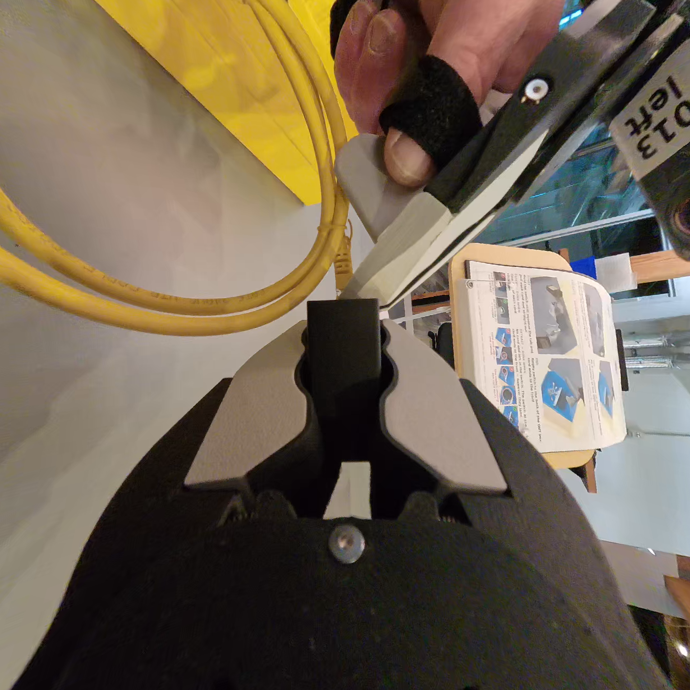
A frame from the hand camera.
Weighing the plug at 343,261 against pixel 549,479 for camera distance, the nearer is pixel 549,479.
The distance from the camera to the switch at 343,336 is 9.2cm.
In camera coordinates, pixel 358,107 has a depth of 13.3cm.
Pixel 364,313 lies at a distance from the plug at 343,261 of about 4.3cm.
Measured from the camera, pixel 599,455 is 368.3cm away.
From the viewpoint of this photo, the instruction board at 523,354 is 43.7cm away.
